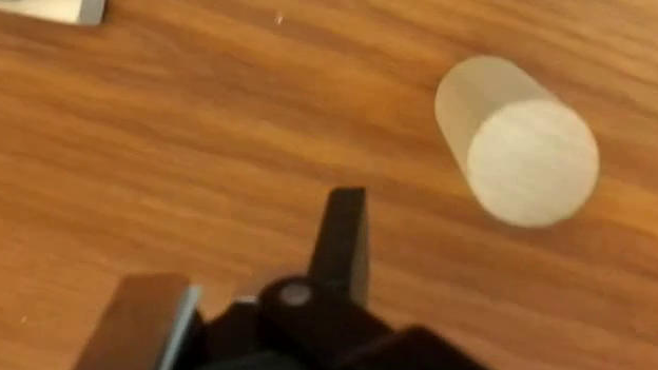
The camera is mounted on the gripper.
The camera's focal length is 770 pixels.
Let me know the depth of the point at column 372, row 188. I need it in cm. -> ~25.7 centimetres
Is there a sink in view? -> no
